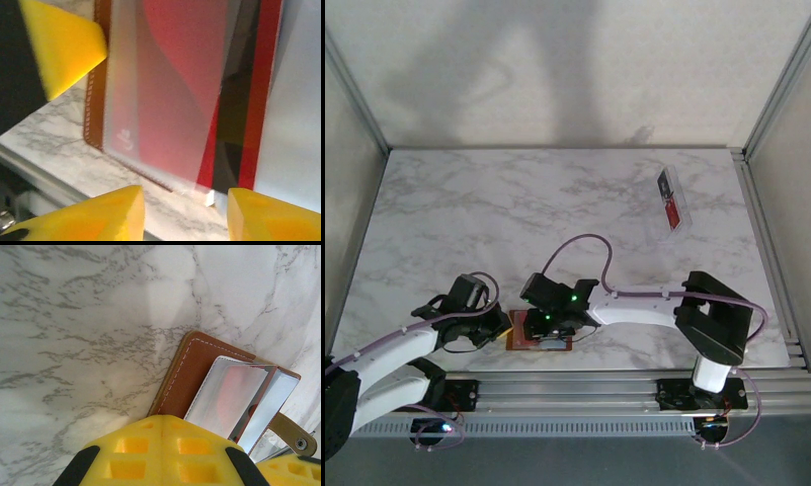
The lateral and vertical move bringing the gripper in line with the frosted pocket sleeve at (169,59) is 0.7 cm to the left and 3.6 cm up.
To be aimed dead at the red credit card at (262,59), I should move in my camera view up.
Seen from the wrist camera, the red credit card at (262,59) is offset from the fingertips by 2.5 cm to the right.
The gripper's remaining advance to be level with the red credit card at (262,59) is 2.2 cm.
Looking down the gripper's axis, the fingertips are behind the frosted pocket sleeve at (169,59) by 3.7 cm.
